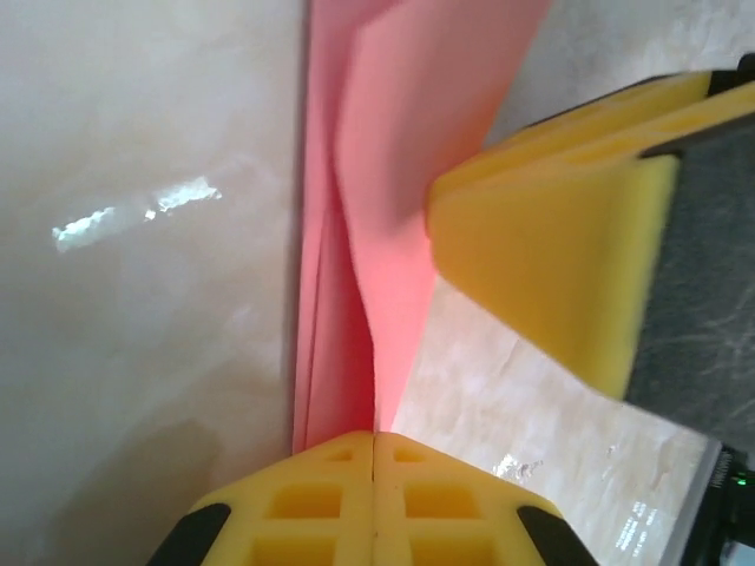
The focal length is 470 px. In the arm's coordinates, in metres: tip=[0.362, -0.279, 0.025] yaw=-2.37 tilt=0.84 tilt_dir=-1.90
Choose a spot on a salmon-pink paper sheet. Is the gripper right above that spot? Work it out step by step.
Salmon-pink paper sheet: pixel (409, 77)
Where the gripper would land: (347, 443)
Offset right in the picture ≈ 0.015 m
Offset up in the picture ≈ 0.079 m
Picture right, in the arm's axes = (cos(yaw), sin(yaw)) = (cos(-2.37), sin(-2.37)) = (-0.717, -0.697)
Picture up, in the arm's axes = (-sin(yaw), cos(yaw)) = (0.697, -0.717)
Move = offset right × picture right + offset up × picture up = 0.015 × (-0.717, -0.697) + 0.079 × (0.697, -0.717) = (0.044, -0.067) m
New position = tip + move = (0.362, -0.279) + (0.044, -0.067) = (0.406, -0.346) m
Length of the move = √(0.044² + (-0.067)²) = 0.080 m
Lined up (within 0.02 m)? 0.080 ≥ 0.02, so no
